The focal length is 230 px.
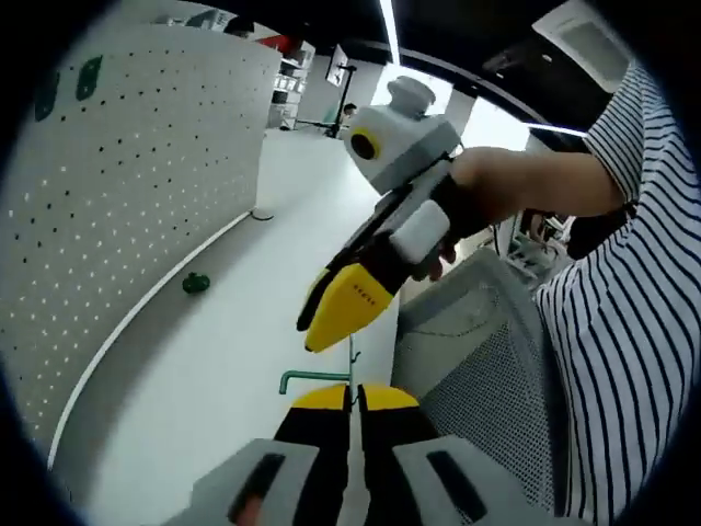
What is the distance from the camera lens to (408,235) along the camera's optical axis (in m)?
0.12

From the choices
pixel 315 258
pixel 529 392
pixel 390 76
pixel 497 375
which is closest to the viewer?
pixel 529 392

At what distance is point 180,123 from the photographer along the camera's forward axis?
7.43 inches

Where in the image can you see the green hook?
[319, 376]

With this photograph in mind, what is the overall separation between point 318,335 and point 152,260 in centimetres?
30.7

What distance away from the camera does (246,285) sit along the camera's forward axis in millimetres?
331

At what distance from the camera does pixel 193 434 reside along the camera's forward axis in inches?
6.04

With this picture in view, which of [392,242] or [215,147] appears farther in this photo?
[215,147]

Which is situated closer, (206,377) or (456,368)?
(206,377)

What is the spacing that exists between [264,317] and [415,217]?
0.26 metres

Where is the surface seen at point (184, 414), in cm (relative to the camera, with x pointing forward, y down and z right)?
(16.5, 15.2, -18.0)

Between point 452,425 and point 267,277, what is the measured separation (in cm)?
33.3

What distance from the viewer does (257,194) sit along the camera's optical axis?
1.873ft

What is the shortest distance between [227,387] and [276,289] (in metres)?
0.17

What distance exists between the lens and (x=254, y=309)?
0.30m

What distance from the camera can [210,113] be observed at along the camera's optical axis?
0.758 feet

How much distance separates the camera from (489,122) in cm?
387.9

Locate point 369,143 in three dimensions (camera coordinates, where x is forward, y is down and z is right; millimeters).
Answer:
(142, -91, 12)
